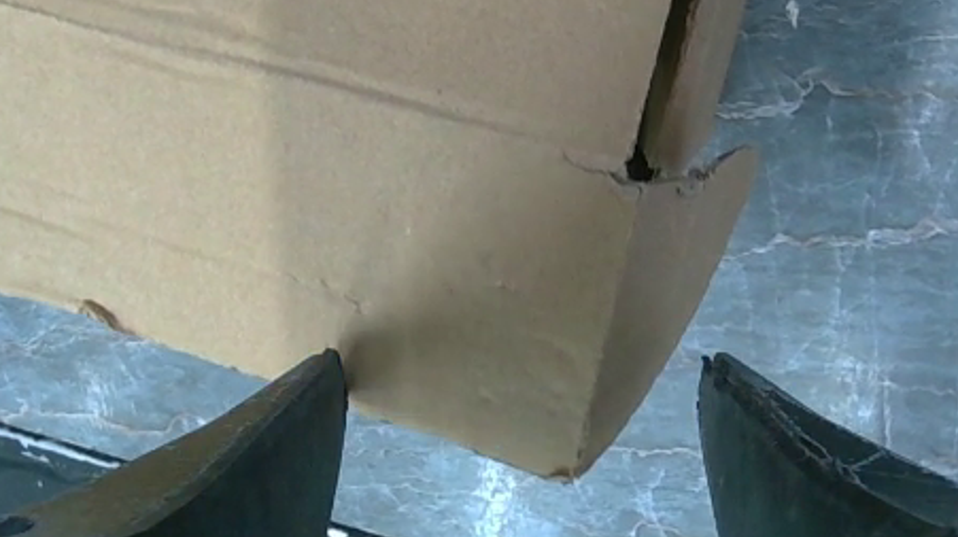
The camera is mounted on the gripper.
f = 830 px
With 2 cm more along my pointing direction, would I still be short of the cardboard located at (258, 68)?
yes
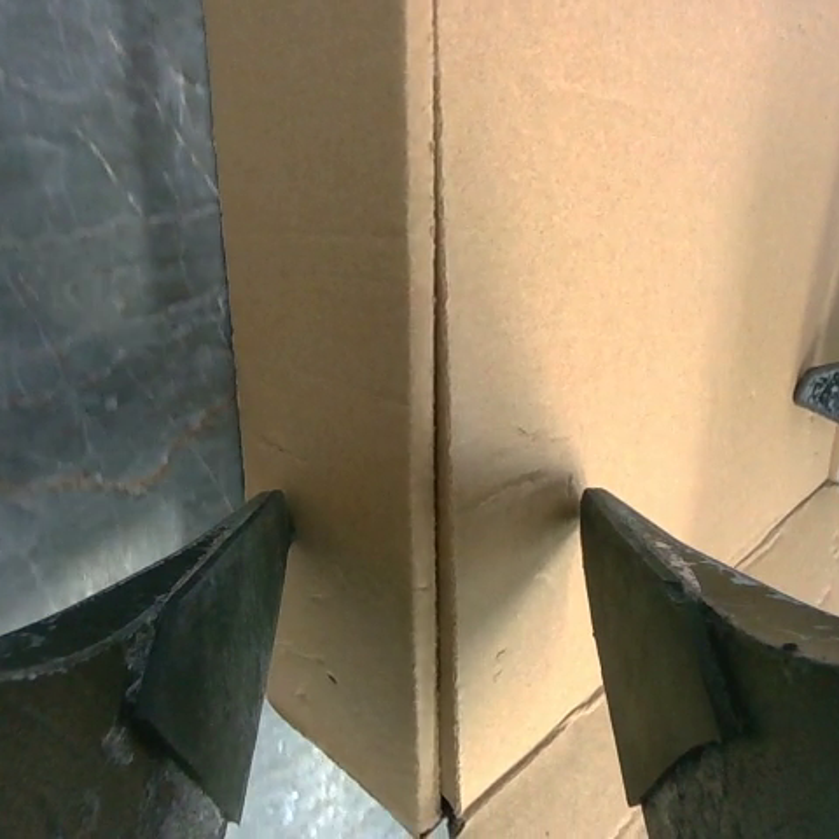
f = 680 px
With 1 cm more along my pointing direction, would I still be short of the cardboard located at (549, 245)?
yes
